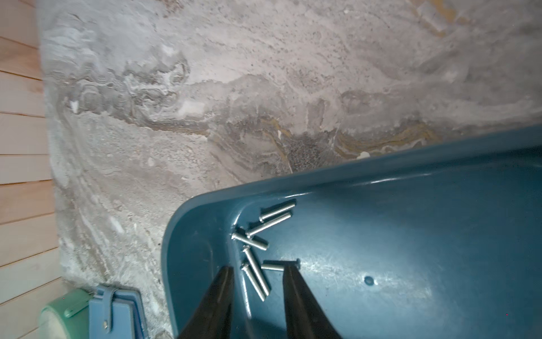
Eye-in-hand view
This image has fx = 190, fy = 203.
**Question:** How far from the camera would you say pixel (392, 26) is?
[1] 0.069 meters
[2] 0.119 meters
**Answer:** [2]

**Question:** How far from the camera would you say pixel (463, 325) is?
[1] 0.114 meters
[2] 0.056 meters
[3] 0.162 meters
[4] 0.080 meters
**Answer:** [1]

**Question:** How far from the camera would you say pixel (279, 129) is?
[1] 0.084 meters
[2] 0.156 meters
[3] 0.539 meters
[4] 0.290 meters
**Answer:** [2]

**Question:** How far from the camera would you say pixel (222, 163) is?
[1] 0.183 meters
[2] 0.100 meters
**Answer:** [1]

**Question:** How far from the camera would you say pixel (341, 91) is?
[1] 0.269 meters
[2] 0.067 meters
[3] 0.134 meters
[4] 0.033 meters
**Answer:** [3]

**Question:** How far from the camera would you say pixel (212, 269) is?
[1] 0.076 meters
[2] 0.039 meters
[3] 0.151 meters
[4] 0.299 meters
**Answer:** [3]

